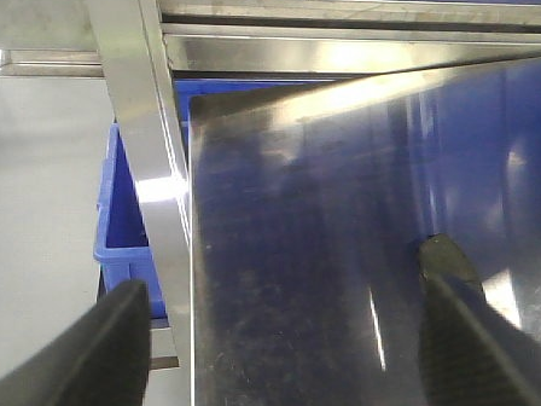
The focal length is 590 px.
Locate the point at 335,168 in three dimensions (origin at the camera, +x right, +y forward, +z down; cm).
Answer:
(5.8, 53.2, -3.1)

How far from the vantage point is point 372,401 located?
14.08 inches

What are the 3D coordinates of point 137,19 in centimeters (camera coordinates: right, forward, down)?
(-12.9, 57.2, -17.7)

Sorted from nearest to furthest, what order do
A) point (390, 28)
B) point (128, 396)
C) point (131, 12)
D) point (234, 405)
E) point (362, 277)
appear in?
point (128, 396) → point (234, 405) → point (362, 277) → point (131, 12) → point (390, 28)

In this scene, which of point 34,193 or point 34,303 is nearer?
point 34,303

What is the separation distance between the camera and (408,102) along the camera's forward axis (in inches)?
24.10

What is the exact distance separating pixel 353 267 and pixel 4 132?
1.83 meters

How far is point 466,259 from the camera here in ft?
1.41

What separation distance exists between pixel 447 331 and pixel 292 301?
0.32 m

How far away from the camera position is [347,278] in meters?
0.43

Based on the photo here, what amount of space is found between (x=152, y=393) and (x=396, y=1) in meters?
0.85

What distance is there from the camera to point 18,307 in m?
1.43

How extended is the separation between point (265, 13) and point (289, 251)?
31.6cm

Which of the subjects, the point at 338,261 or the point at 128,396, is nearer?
the point at 128,396

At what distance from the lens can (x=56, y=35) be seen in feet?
2.03

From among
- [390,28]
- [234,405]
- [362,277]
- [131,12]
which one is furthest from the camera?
[390,28]

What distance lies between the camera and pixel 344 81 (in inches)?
25.71

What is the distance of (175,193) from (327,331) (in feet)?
1.18

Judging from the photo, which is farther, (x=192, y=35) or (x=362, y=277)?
(x=192, y=35)

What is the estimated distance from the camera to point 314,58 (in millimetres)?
647

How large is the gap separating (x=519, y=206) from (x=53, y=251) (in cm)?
131.5

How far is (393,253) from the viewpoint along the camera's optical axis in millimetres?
447

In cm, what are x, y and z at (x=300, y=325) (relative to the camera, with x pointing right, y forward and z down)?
(2.0, 40.2, 8.1)
